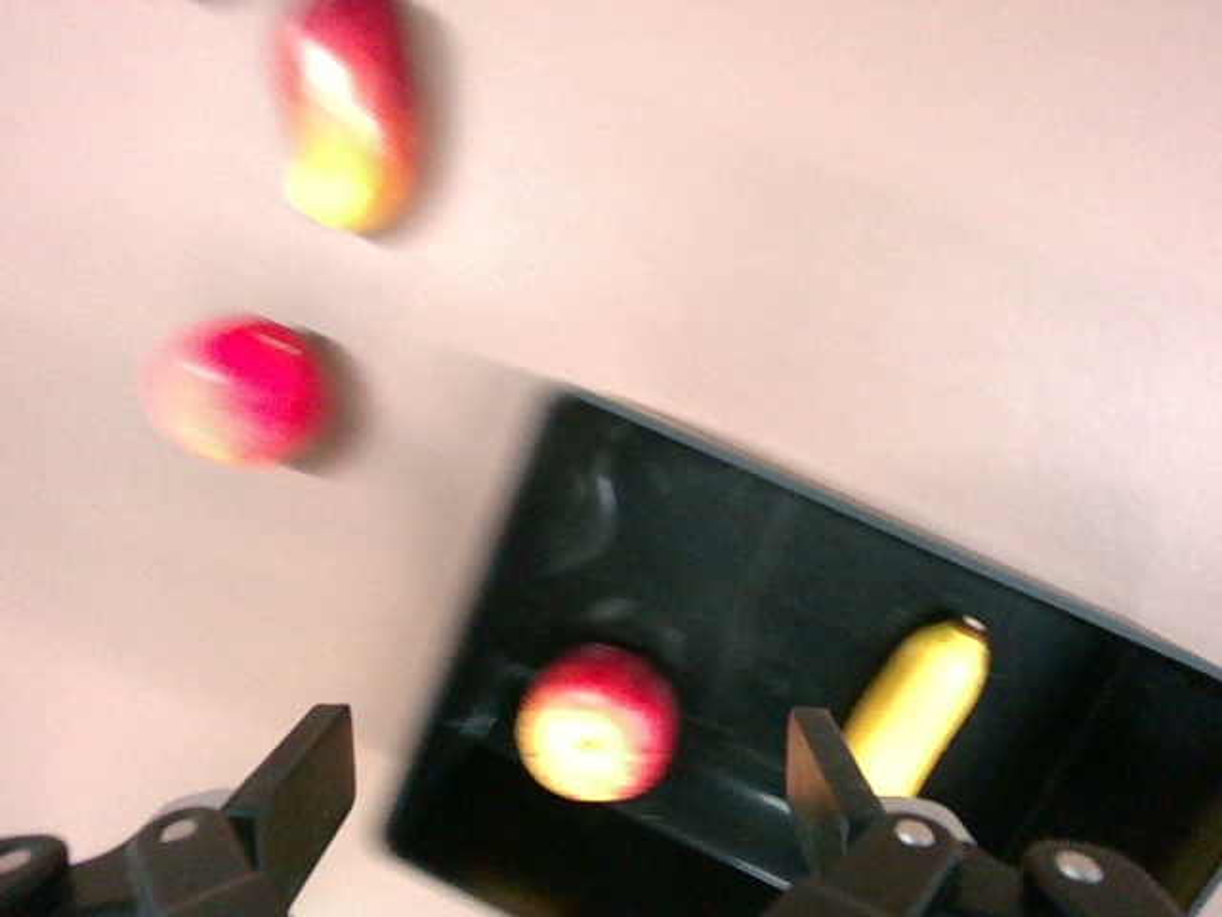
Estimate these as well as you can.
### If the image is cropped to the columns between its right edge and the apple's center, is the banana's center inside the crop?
Yes.

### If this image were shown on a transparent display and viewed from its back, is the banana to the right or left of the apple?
Left.

